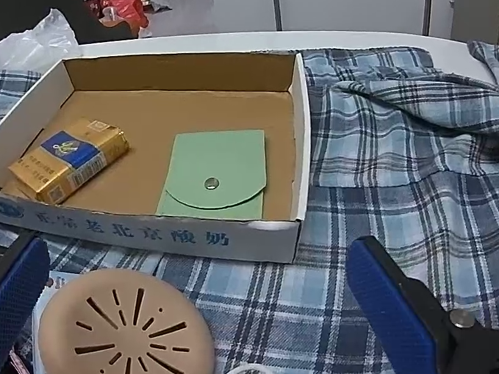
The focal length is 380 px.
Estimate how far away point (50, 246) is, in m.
0.24
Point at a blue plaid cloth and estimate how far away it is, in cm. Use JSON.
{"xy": [482, 191], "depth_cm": 20.8}
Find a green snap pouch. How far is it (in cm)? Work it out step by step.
Location: (218, 171)
Endpoints: (168, 172), (266, 175)
Apparent span = sqrt((266 - 168)^2 + (175 - 172)^2) = 98 px
Actual span: about 6.9 cm
Distance from the camera = focal length * actual span / apparent span = 380 * 6.9 / 98 = 26.8 cm
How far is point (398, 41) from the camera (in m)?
0.41
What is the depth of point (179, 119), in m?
0.33
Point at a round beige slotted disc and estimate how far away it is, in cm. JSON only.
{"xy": [126, 348], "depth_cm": 14.3}
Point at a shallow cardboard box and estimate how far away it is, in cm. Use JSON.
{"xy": [157, 97], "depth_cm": 35.9}
